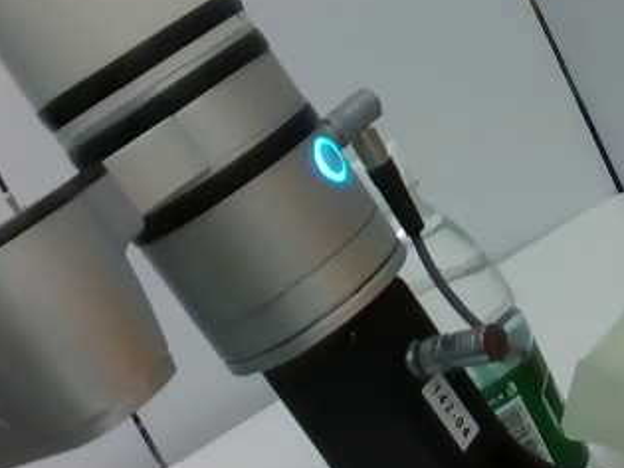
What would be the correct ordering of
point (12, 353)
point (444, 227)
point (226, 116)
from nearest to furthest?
point (12, 353), point (226, 116), point (444, 227)

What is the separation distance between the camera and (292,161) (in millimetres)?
307

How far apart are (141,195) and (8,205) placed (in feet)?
1.831

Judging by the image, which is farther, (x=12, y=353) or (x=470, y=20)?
(x=470, y=20)

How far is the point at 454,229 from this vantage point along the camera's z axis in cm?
46.9

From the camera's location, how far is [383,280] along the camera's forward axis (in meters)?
0.315

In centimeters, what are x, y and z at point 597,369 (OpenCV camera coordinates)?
(11.8, 5.7, 49.1)

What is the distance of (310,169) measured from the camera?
0.309 meters

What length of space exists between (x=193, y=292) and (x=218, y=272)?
0.011m

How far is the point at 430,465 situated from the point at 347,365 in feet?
0.112

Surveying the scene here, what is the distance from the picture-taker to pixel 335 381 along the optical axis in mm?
318

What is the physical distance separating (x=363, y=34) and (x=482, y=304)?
1.482 feet

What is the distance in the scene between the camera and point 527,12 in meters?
0.901

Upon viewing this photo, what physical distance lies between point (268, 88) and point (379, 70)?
578 mm

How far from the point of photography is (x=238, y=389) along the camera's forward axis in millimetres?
881

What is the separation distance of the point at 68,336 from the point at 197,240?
4.8 centimetres

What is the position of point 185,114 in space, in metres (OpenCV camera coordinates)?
(-0.031, -0.029, 0.298)

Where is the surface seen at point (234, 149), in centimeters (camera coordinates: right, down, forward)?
(-1.9, -2.1, 30.1)

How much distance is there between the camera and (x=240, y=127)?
0.302 metres

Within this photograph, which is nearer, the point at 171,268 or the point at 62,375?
the point at 62,375

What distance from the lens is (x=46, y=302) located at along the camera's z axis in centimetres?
26.7

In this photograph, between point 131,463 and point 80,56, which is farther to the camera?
point 131,463

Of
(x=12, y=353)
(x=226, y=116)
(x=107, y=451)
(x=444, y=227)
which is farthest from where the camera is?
(x=107, y=451)
